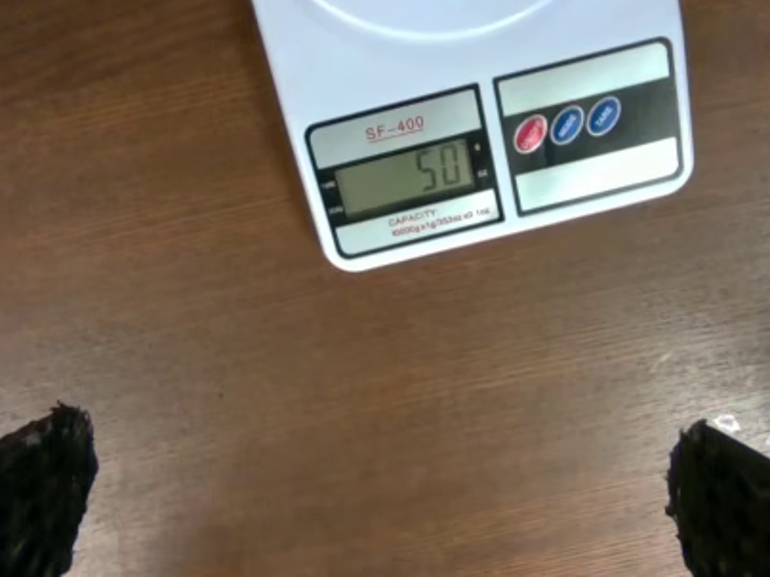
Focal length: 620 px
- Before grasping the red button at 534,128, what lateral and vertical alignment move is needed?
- right: 5.5 cm / up: 0.4 cm
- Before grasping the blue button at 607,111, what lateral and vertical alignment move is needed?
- right: 8.3 cm / up: 1.0 cm
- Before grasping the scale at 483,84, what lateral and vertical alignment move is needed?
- right: 3.4 cm / up: 2.0 cm
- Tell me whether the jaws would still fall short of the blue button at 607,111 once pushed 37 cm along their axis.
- no
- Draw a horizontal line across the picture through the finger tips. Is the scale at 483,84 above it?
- yes
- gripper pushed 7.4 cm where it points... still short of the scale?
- yes
